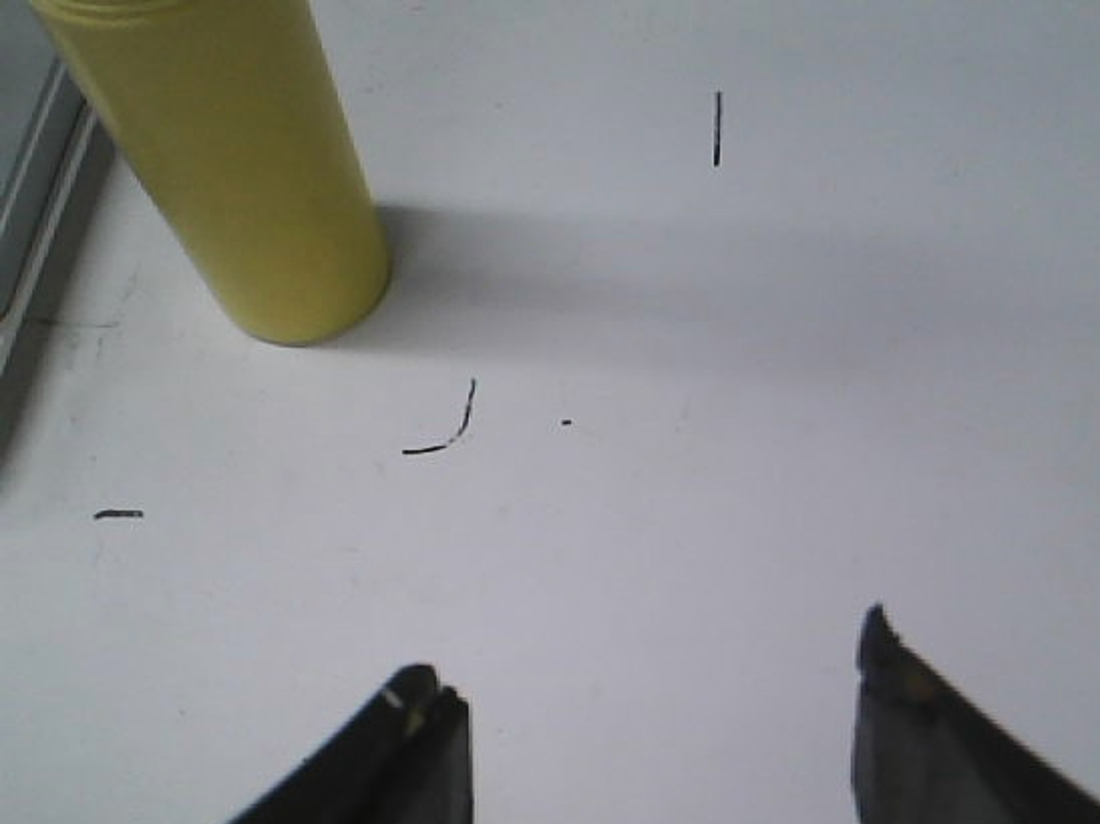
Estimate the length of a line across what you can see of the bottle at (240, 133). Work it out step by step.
Real size ≈ 6.1 cm
Opposite edges: (147, 189), (330, 81)
Apparent size = √((330 − 147)² + (189 − 81)²) = 212 px
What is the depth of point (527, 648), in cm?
31.6
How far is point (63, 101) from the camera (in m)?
0.355
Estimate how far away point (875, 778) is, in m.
0.105
